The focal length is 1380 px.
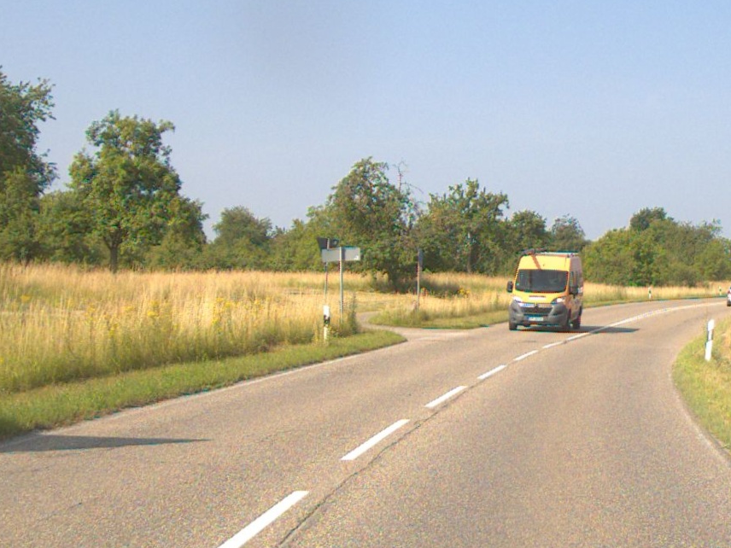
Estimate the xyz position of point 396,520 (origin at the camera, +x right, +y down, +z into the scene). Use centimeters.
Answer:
(21, 158, 928)

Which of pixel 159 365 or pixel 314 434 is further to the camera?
pixel 159 365

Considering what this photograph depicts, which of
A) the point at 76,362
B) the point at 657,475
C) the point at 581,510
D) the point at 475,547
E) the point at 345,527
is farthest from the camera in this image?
the point at 76,362

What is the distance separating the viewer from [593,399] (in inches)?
792

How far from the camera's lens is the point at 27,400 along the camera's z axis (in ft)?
52.6

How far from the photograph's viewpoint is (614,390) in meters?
21.9

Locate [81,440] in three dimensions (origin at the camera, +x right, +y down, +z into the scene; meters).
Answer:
(-2.83, 1.60, 14.28)

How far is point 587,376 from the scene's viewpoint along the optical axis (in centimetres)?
2509

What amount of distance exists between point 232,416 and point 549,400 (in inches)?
198

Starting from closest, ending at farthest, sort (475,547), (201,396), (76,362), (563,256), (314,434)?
(475,547)
(314,434)
(201,396)
(76,362)
(563,256)

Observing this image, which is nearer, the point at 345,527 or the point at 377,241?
the point at 345,527

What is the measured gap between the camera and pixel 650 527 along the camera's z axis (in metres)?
8.83

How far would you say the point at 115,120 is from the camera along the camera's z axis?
68.1 meters

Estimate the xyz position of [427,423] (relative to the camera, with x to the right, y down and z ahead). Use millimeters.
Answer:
(721, 1658, 16032)

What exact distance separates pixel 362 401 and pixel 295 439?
4.82 m

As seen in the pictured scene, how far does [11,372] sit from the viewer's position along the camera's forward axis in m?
19.6

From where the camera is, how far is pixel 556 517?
928 centimetres

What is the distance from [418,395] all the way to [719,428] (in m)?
5.84

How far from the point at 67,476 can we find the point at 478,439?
15.1 feet

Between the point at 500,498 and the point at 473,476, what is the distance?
125 centimetres

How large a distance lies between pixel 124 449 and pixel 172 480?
231cm

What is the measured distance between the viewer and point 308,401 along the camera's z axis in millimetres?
19086

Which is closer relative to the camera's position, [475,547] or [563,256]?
[475,547]
